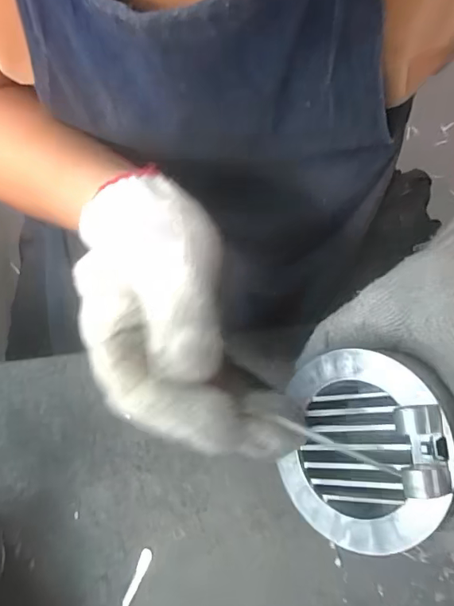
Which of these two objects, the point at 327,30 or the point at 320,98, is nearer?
the point at 327,30

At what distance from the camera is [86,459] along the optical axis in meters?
0.327

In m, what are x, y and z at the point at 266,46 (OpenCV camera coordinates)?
(0.017, -0.115, 0.224)

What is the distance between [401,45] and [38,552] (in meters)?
0.366

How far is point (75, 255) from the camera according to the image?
0.510 metres

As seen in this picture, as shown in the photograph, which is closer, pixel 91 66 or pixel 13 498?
pixel 91 66

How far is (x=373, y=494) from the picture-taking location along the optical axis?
21.4cm

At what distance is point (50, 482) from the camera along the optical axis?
32.2 cm

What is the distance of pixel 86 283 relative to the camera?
246mm

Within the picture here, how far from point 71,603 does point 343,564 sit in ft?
0.567

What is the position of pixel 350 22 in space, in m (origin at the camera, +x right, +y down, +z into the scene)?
(0.056, -0.129, 0.232)

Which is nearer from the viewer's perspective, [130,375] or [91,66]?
[130,375]

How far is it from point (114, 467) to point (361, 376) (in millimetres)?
188

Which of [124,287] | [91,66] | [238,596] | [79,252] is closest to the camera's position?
[124,287]

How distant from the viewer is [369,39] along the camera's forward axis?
0.788 ft

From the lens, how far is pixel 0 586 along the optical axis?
30.0 centimetres

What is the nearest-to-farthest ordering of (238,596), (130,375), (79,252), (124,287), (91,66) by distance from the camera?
(130,375) → (124,287) → (91,66) → (238,596) → (79,252)

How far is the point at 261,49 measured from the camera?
0.225 meters

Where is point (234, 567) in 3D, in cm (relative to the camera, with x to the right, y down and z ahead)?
(0.4, 17.0, 31.3)

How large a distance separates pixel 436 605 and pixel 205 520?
150 millimetres

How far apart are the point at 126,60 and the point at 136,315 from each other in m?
0.127

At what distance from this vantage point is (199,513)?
0.317 meters

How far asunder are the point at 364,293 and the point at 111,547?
225mm
